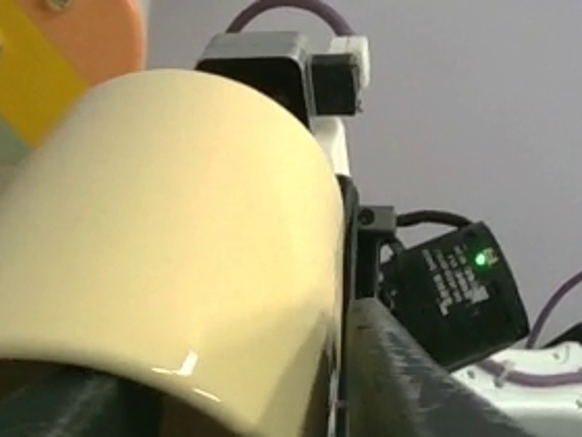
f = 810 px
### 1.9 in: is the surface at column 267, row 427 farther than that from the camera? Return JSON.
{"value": true}

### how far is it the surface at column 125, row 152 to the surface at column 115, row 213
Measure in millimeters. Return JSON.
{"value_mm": 20}

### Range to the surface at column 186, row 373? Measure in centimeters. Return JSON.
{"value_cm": 10.9}

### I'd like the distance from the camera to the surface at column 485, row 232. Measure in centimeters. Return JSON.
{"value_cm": 35.2}

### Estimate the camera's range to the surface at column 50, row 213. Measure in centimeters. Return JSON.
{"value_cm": 13.3}

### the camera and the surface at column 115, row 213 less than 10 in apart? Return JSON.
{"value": true}

